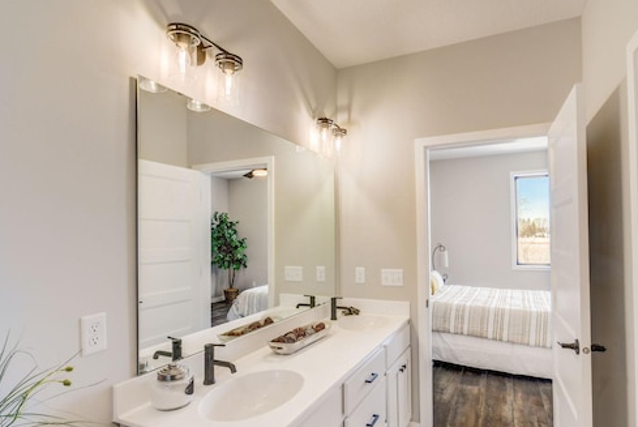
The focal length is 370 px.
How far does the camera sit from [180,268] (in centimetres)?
148

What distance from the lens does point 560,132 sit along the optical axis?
182 centimetres

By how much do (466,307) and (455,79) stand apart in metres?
2.20

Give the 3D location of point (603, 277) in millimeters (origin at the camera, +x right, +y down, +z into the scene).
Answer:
(1398, 316, 1749)

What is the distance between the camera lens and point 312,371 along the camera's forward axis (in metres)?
1.55

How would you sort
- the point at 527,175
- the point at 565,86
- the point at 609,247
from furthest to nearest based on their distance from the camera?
1. the point at 527,175
2. the point at 565,86
3. the point at 609,247

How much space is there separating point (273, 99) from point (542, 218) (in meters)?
4.82

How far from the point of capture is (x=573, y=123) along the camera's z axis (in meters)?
1.54

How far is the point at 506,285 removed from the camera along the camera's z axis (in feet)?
18.0

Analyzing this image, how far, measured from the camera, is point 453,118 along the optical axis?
249 centimetres

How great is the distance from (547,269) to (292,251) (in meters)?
4.63

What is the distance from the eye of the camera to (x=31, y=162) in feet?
3.41

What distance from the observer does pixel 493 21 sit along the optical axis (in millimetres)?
2288

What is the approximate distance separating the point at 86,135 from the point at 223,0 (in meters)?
1.02

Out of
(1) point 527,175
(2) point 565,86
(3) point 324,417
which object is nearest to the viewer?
(3) point 324,417

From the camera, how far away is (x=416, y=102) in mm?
2605

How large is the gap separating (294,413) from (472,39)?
248 cm

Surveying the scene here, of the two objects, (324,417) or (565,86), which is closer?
(324,417)

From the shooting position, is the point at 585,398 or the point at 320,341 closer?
the point at 585,398

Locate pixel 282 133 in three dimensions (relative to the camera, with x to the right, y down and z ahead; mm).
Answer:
(-214, -468, 2229)

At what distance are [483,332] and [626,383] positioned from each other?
6.87 feet

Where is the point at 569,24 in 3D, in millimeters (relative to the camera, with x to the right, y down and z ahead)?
(1522, -1142, 2242)

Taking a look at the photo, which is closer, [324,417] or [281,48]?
[324,417]
